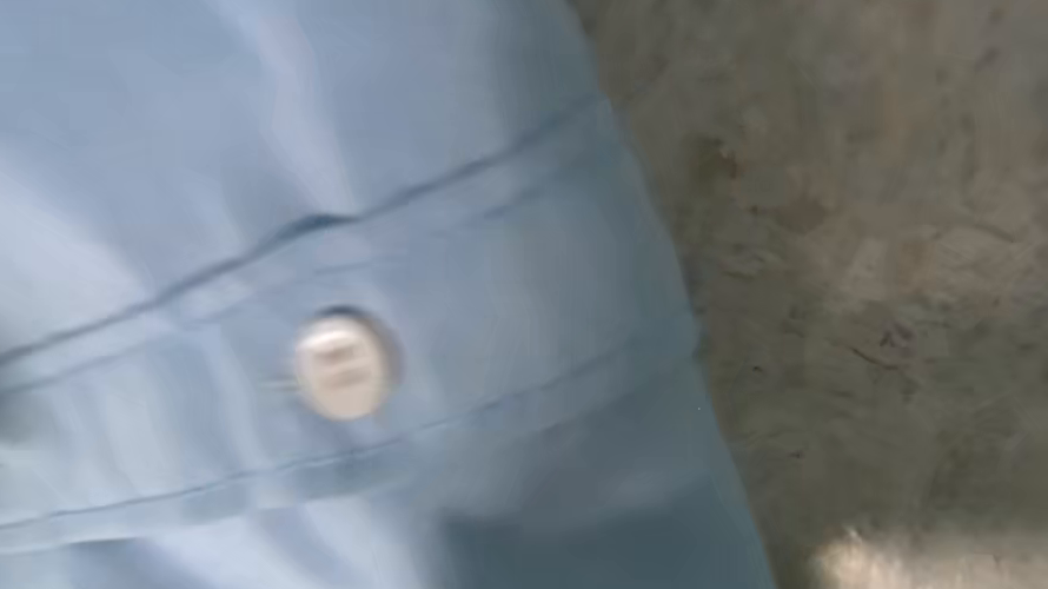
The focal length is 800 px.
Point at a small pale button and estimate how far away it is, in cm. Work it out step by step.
Location: (340, 343)
Edges: (343, 313), (343, 419)
Apparent span = 419 - 313 = 106 px
Actual span ≈ 1.3 cm
Depth = focal length · actual span / apparent span = 800 · 1.3 / 106 = 9.8 cm
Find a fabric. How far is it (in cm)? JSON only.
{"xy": [2, 0], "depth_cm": 9.7}
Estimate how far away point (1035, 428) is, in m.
0.102
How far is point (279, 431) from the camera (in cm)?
10.7
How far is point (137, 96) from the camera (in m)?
0.097
